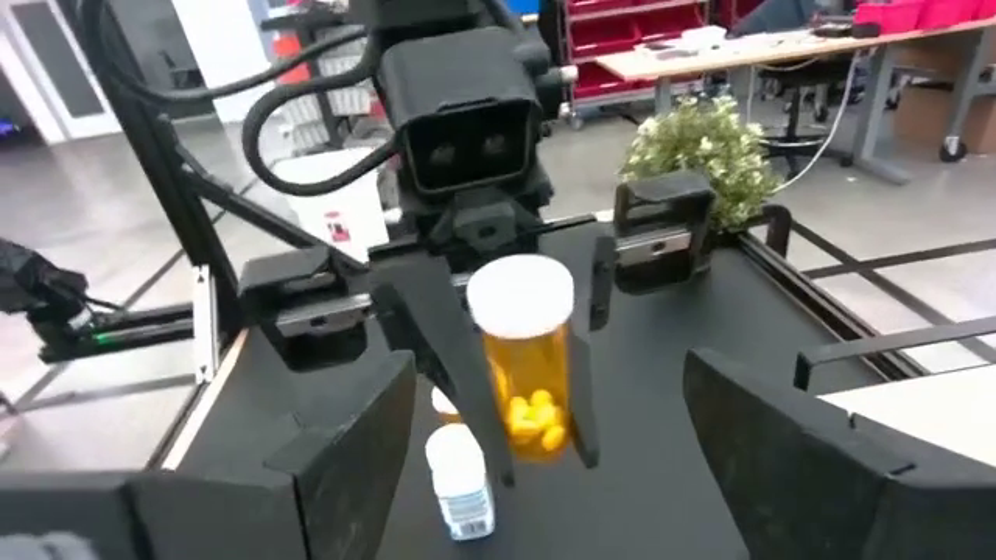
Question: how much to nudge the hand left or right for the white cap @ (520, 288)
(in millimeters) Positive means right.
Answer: -6

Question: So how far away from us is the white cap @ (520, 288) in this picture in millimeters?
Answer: 125

